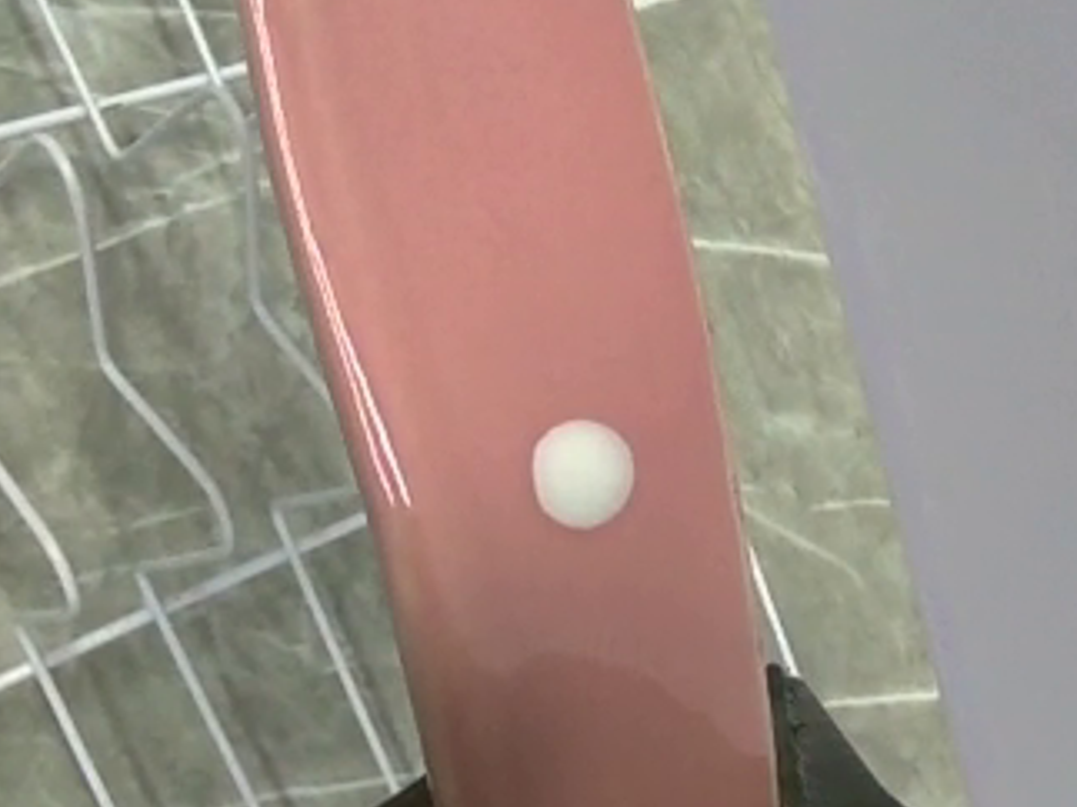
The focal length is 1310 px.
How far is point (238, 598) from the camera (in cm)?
33.0
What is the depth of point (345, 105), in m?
0.075
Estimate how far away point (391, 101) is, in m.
0.076
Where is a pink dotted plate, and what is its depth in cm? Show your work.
Position in the image: (455, 88)
Edges: (354, 454), (710, 365)
Apparent span = √((710 - 354)² + (454 - 365)²) = 367 px
Actual span ≈ 2.4 cm
Distance = focal length · actual span / apparent span = 1310 · 2.4 / 367 = 8.6 cm
